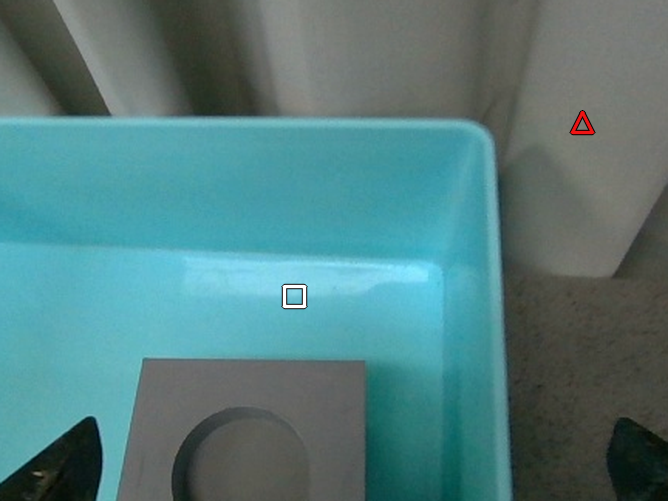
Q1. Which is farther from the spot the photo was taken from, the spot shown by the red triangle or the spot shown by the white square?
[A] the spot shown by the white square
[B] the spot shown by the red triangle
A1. A

